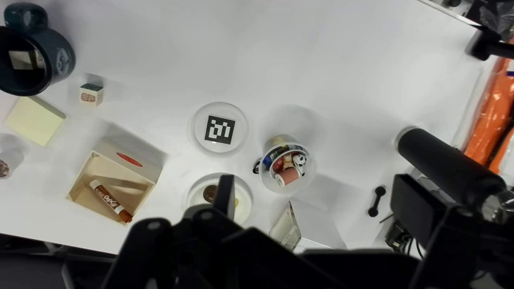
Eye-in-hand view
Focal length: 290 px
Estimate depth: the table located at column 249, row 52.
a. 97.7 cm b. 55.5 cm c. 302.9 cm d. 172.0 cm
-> b
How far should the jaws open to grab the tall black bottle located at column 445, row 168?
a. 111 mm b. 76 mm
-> b
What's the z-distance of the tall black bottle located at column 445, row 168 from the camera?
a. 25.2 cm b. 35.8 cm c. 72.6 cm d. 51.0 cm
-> d
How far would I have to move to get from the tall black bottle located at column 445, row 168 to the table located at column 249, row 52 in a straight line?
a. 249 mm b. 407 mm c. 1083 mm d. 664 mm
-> b
